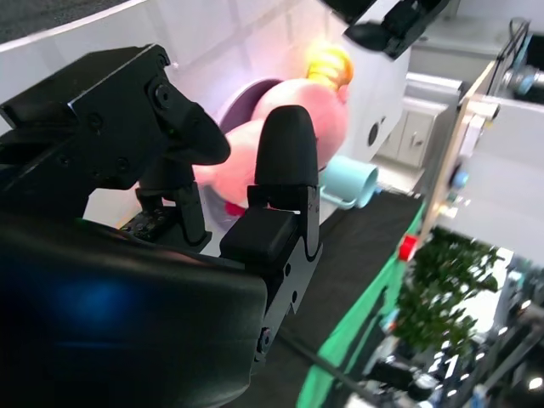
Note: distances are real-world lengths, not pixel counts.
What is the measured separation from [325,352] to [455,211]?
2.00m

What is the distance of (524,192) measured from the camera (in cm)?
210.0

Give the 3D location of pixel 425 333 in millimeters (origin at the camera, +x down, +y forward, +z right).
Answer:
(1460, 3815, 1732)

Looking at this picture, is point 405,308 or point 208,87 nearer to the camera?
point 208,87

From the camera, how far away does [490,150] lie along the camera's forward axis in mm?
2103

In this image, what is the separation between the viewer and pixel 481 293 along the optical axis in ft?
13.36

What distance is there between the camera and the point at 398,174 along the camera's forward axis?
6.999ft

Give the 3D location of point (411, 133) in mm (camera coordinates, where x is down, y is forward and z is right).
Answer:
(-446, 2030, 835)

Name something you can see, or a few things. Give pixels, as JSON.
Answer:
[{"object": "doll", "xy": [331, 124]}]

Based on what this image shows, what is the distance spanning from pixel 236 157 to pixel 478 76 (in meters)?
2.17

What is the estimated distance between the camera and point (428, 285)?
3.94m

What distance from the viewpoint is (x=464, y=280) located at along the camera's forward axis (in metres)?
3.97

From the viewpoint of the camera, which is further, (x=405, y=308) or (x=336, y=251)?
(x=405, y=308)

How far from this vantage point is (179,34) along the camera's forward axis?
0.956 ft

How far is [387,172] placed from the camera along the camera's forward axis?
7.021ft

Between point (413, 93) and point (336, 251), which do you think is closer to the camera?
point (336, 251)

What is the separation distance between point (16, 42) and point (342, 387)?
1.19 meters

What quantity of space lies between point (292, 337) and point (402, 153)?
5.338 feet
